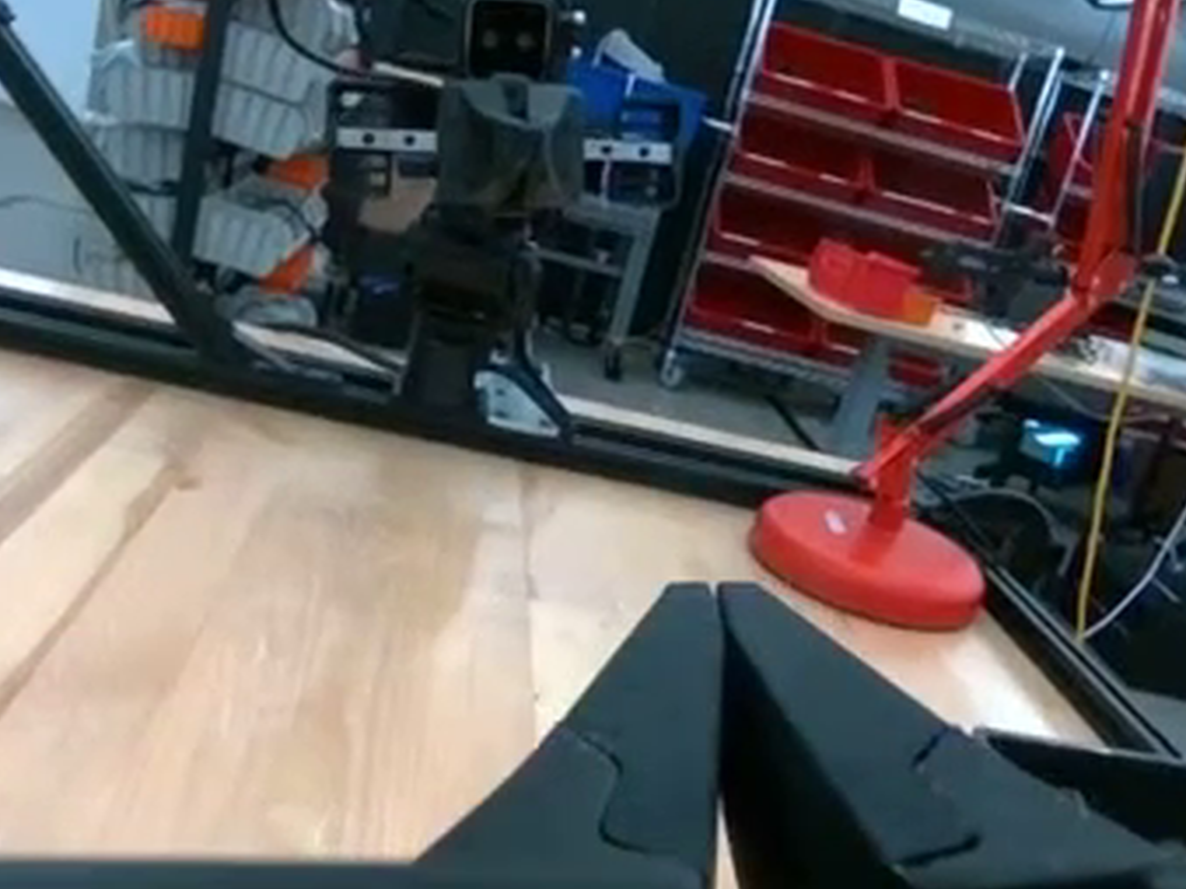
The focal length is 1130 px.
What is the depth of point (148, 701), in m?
0.406
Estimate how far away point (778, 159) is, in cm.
455.3
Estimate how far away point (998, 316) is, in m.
3.387
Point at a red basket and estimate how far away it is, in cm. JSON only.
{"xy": [823, 75], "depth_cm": 450.9}
